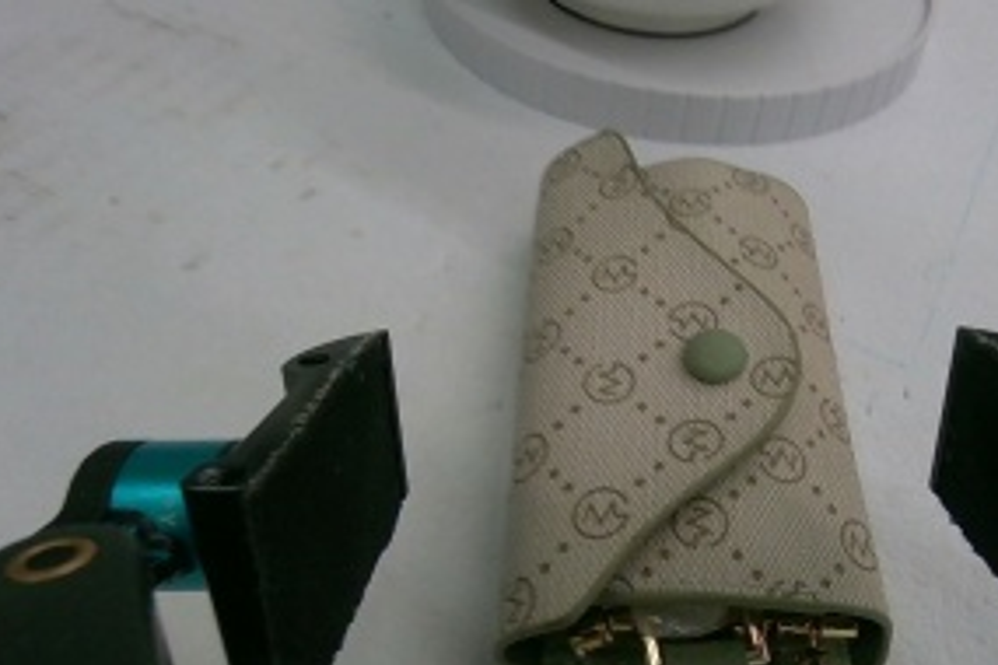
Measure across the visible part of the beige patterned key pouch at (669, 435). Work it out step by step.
True size ≈ 5.6 cm
Edges: (520, 424), (852, 450)
Size in the image = sqrt((852 - 520)^2 + (450 - 424)^2) = 333 px
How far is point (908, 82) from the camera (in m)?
0.24
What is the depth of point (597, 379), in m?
0.12
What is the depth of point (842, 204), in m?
0.20
